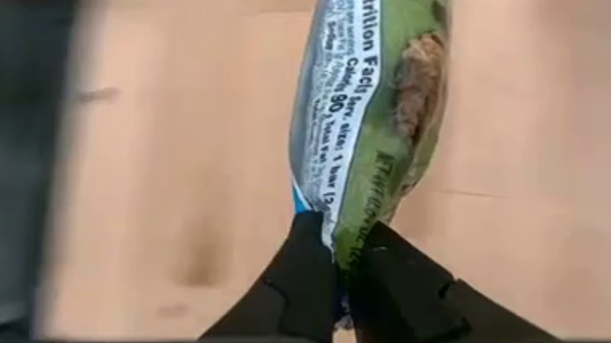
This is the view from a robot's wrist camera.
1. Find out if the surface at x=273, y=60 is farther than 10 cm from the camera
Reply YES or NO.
YES
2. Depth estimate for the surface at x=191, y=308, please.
about 24.2 cm
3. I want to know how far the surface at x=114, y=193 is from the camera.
about 25.8 cm
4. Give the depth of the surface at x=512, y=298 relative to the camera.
about 20.7 cm
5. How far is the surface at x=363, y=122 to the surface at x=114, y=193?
about 19.4 cm
